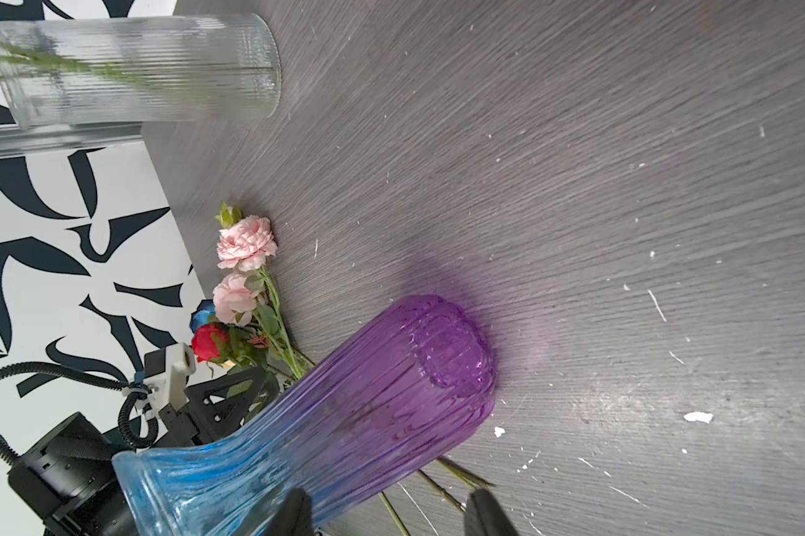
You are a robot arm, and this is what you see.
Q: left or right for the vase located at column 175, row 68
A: left
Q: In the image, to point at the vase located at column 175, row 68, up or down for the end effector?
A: up
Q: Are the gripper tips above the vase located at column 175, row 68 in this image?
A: no
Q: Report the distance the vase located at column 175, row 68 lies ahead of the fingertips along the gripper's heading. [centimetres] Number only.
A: 32.0
